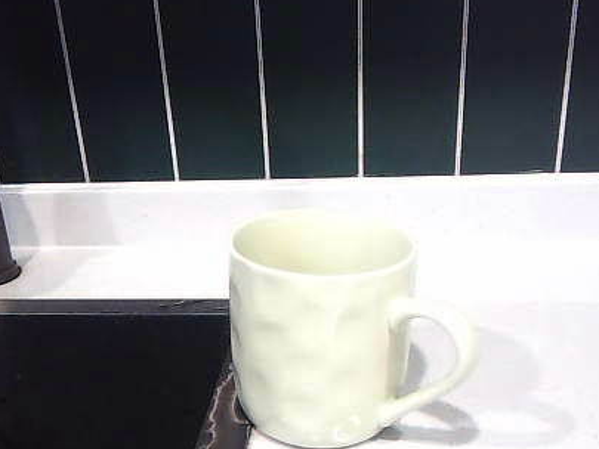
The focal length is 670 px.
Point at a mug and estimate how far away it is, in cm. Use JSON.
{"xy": [323, 328], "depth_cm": 28.7}
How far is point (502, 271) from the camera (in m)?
0.504
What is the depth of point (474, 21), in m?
0.502
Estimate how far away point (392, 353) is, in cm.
30.5
